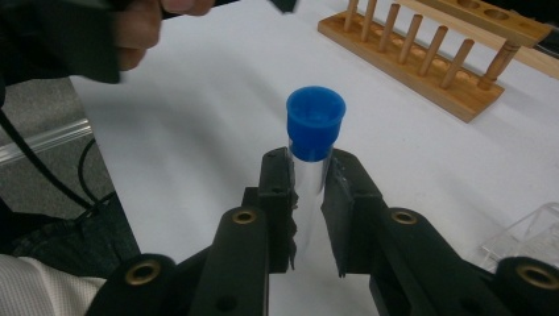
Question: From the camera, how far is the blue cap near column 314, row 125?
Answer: In camera coordinates, the blue cap near column 314, row 125 has a depth of 6.3cm.

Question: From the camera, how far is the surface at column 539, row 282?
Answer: In camera coordinates, the surface at column 539, row 282 has a depth of 5.4cm.

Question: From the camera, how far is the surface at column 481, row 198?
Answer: In camera coordinates, the surface at column 481, row 198 has a depth of 25.1cm.

